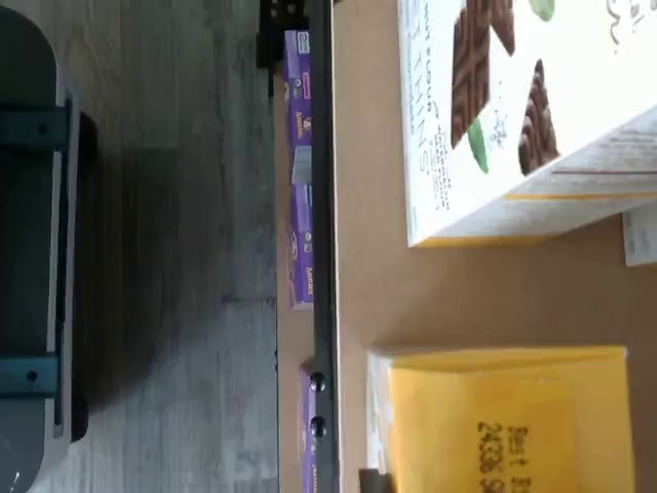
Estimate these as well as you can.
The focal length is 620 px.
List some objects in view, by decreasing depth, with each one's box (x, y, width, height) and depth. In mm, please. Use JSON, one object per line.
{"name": "purple box", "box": [283, 31, 29, 152], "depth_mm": 733}
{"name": "purple box", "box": [288, 184, 26, 125], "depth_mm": 716}
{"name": "purple box", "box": [301, 367, 16, 126], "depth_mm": 690}
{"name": "white chocolate box", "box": [398, 0, 259, 245], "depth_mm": 137}

